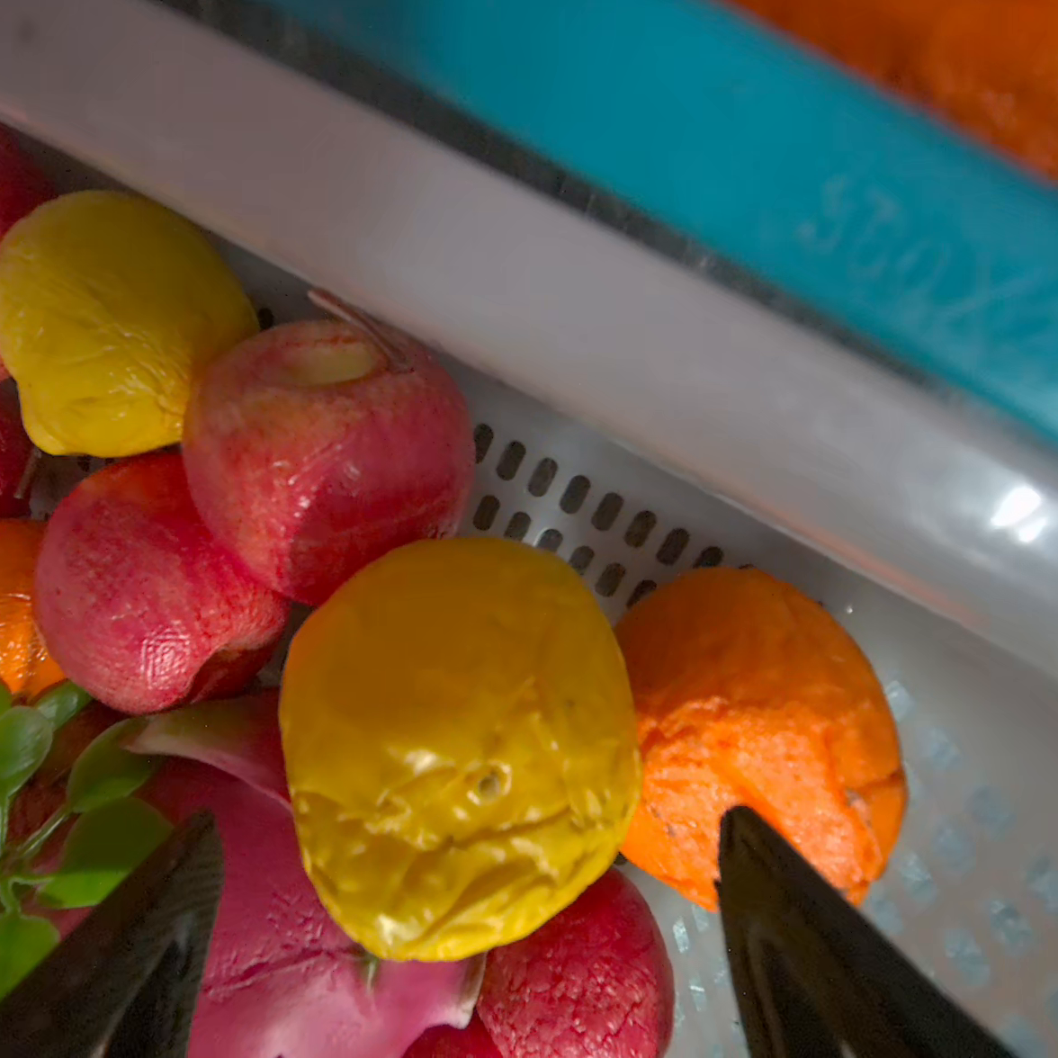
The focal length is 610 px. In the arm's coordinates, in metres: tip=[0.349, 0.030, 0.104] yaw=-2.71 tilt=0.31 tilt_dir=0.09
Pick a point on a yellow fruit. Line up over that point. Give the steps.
Yellow fruit: at (430, 669)
Spot straight below the gripper: (456, 849)
Offset right in the image ~ -0.007 m
Offset up in the image ~ 0.026 m
Image right, in the arm's axes = (cos(yaw), sin(yaw)) = (cos(-2.71), sin(-2.71)) = (-0.908, -0.418)
Image up, in the arm's axes = (-sin(yaw), cos(yaw)) = (0.418, -0.908)
Move = offset right * image right + offset up * image up = -0.007 * (-0.908, -0.418) + 0.026 * (0.418, -0.908) = (0.017, -0.021) m
Goal = tip + move = (0.349, 0.030) + (0.017, -0.021) = (0.366, 0.009) m
Distance to move = sqrt(0.017**2 + (-0.021)**2) = 0.027 m
Already lined up (within 0.02 m)? 0.027 >= 0.02, so no
